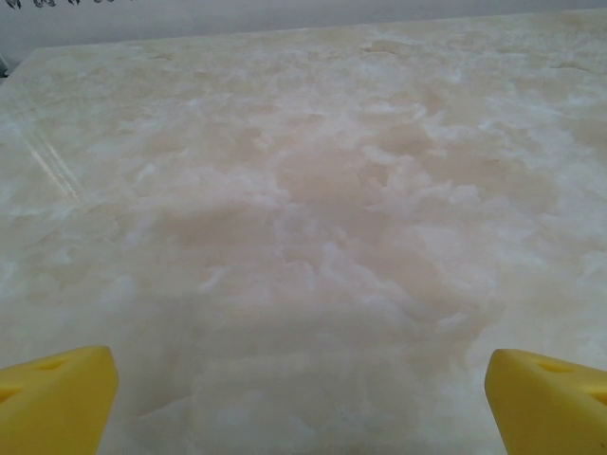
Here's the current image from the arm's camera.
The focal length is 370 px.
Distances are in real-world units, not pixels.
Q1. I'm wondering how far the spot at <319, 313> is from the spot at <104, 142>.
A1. Roughly 0.212 meters.

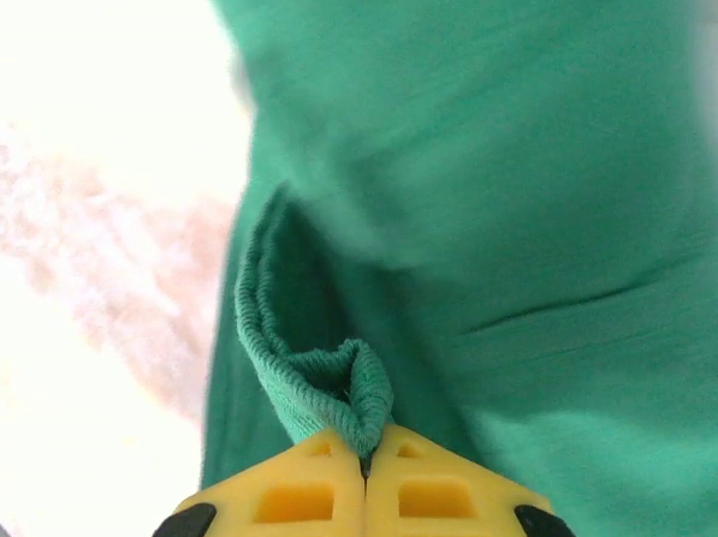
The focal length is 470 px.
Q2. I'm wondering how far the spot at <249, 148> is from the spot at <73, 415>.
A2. Roughly 0.245 meters.

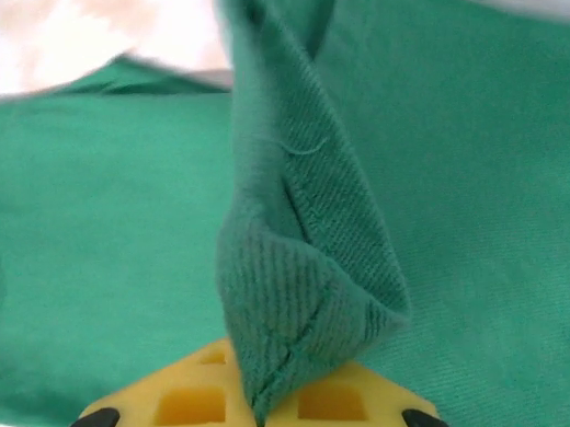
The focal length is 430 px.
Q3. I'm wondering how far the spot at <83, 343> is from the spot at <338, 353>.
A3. Roughly 0.273 meters.

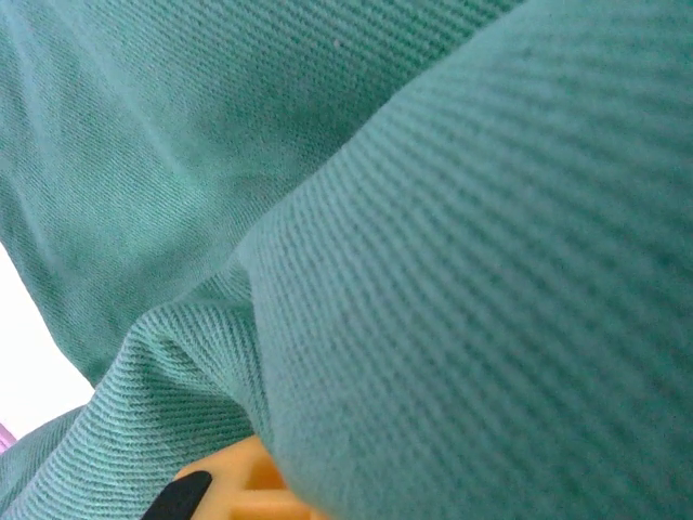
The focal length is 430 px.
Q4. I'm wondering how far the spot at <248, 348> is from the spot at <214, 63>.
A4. Roughly 0.058 meters.

